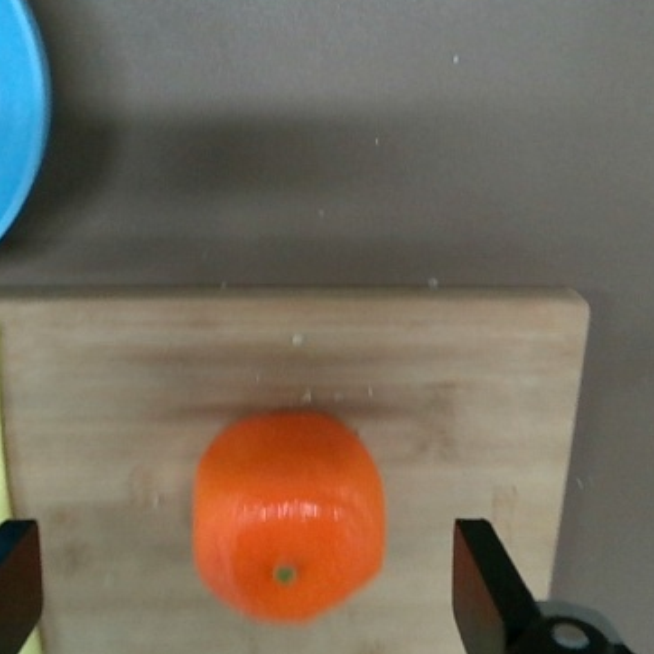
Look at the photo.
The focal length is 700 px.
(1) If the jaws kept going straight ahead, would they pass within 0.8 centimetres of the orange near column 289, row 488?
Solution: No
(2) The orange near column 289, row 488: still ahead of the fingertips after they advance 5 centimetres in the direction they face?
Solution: Yes
